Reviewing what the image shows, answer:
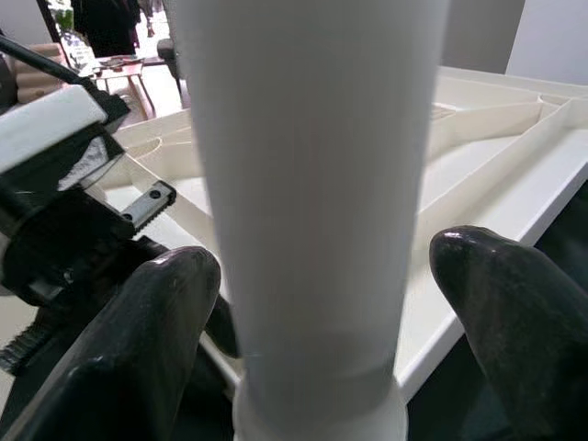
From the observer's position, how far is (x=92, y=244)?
0.15 m

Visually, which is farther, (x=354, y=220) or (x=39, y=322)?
(x=39, y=322)

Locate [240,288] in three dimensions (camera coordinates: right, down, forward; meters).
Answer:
(-0.011, 0.015, 0.077)

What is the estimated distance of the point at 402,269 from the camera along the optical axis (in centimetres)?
7.6

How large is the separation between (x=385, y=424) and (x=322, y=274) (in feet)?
0.16

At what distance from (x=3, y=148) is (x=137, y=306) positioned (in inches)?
3.28

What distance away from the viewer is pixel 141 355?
59 mm

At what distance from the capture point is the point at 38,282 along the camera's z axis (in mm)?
148

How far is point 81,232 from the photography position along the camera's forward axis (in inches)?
5.77

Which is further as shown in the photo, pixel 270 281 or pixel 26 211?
pixel 26 211

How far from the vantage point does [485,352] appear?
0.08 metres

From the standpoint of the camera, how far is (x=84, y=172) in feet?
0.42

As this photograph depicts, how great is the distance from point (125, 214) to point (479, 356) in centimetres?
15.6

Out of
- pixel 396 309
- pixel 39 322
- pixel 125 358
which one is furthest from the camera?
pixel 39 322

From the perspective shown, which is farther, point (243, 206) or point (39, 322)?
point (39, 322)

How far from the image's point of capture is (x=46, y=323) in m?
0.17

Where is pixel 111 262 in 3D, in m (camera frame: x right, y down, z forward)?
(-0.078, 0.020, 0.157)

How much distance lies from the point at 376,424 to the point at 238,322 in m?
0.04

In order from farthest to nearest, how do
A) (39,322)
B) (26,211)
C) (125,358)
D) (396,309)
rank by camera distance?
(39,322) → (26,211) → (396,309) → (125,358)

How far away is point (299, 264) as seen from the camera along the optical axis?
0.07 meters

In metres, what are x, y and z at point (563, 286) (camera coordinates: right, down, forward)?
(0.047, 0.013, 0.065)

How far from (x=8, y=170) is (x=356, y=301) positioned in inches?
4.36

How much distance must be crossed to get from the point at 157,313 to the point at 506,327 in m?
0.07
